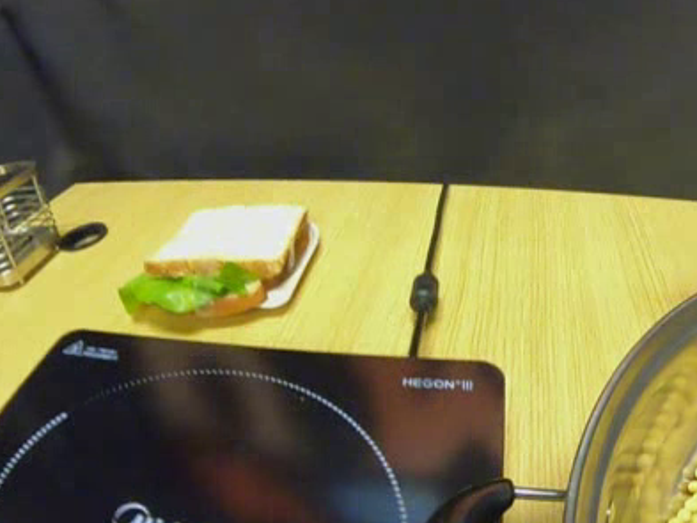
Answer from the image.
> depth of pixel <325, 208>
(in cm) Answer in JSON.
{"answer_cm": 56.1}
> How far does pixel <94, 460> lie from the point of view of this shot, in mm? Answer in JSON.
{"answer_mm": 238}
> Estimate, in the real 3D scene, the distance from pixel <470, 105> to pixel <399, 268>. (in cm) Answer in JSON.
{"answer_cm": 23.9}
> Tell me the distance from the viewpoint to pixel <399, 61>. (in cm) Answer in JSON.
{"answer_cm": 54.9}
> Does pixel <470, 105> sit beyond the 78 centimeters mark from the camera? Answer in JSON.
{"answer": false}
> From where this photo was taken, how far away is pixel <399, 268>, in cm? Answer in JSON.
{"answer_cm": 44.3}
